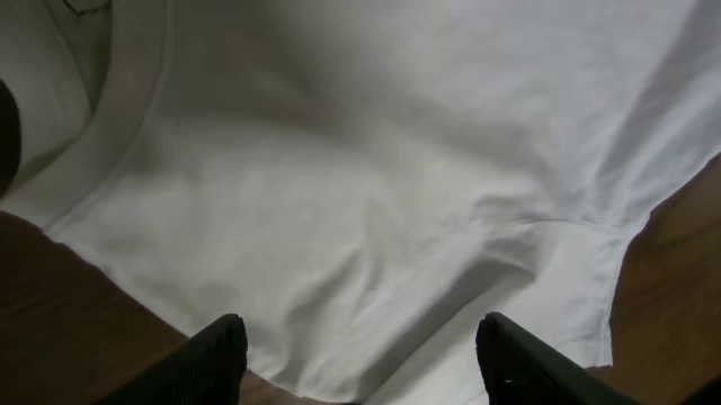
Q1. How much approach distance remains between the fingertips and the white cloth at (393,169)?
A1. 8.7 cm

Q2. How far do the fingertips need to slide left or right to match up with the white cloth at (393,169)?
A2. 1.5 cm to the right

